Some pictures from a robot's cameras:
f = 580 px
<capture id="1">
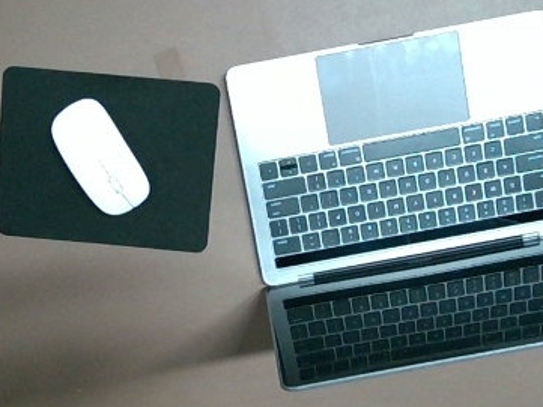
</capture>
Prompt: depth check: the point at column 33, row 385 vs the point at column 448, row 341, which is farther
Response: the point at column 33, row 385

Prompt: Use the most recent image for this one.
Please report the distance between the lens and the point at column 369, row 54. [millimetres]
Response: 547 mm

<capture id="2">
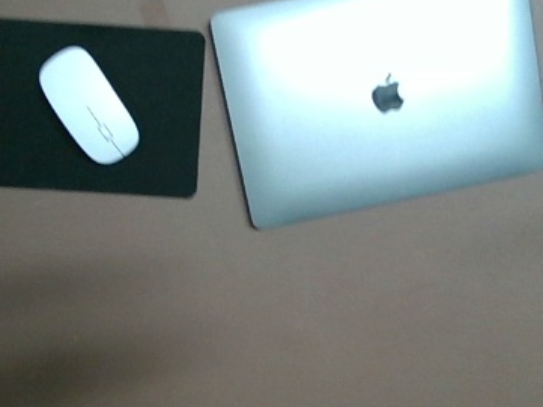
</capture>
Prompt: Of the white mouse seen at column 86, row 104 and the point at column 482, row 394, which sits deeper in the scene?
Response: the point at column 482, row 394

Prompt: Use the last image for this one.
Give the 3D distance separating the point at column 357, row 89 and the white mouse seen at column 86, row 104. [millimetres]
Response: 257 mm

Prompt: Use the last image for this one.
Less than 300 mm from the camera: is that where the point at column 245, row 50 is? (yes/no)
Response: no

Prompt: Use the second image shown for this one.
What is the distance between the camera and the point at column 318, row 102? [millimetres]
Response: 567 mm

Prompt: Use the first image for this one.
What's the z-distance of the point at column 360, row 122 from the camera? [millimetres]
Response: 552 mm

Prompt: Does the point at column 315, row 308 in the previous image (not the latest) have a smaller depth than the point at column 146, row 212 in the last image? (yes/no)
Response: yes

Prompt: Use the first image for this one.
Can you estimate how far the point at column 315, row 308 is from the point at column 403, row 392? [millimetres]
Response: 171 mm

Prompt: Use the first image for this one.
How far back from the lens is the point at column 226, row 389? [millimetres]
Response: 580 mm

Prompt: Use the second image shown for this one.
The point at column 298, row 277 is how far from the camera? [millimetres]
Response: 596 mm

